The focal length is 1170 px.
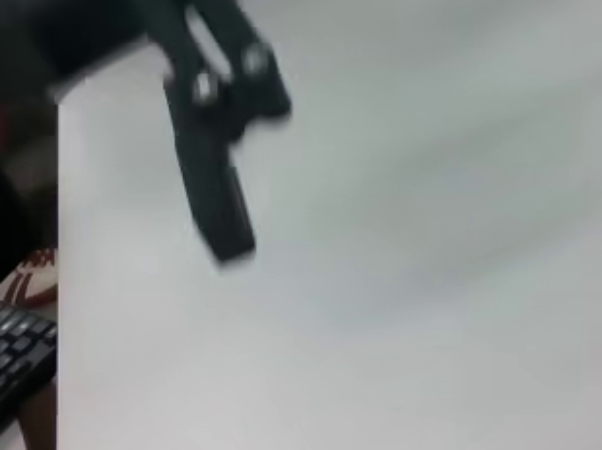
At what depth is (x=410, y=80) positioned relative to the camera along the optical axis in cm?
59.5

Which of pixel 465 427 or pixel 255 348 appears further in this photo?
pixel 255 348

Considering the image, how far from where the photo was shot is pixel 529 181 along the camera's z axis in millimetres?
495

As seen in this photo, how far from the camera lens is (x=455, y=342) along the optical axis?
0.446 m

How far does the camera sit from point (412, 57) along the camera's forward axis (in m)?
0.613

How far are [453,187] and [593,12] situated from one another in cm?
12.6

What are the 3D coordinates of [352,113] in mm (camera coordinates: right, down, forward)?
(26, -57, 598)

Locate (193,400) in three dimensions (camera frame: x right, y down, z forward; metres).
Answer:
(-0.044, 0.072, 0.490)

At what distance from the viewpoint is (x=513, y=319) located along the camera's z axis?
44.1cm

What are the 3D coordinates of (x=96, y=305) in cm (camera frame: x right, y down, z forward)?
(-9.8, 3.8, 57.5)

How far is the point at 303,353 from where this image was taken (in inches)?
18.91

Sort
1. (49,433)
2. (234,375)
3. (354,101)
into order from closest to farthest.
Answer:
1. (234,375)
2. (354,101)
3. (49,433)

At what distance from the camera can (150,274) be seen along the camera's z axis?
0.573 m

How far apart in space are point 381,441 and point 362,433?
0.033ft

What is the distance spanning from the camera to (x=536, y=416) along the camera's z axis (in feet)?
1.324

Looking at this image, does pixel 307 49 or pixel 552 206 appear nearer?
pixel 552 206

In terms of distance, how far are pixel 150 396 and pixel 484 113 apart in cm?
19.8

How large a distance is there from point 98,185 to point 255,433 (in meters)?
0.245

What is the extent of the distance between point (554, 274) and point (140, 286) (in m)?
0.211

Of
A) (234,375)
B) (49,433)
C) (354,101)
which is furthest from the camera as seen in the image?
(49,433)

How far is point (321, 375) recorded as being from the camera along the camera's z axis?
467mm

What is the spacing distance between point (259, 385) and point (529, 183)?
14.0 cm

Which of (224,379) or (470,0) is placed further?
(470,0)
